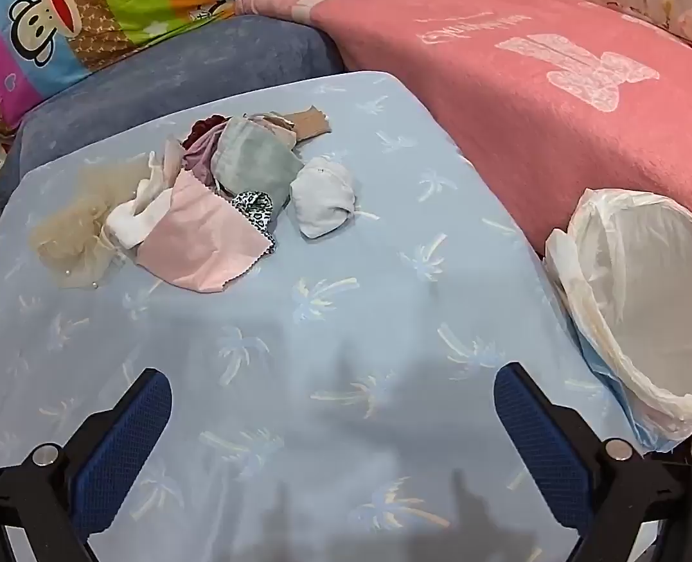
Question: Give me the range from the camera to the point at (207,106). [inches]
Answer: 21.1 in or so.

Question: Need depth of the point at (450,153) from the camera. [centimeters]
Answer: Its depth is about 40.9 cm.

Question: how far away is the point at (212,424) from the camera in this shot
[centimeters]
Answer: Approximately 25.3 cm.

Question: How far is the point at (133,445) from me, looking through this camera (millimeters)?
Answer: 83 mm.

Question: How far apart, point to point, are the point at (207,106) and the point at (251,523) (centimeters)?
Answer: approx 55.3 cm

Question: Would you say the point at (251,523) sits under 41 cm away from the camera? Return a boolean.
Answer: True

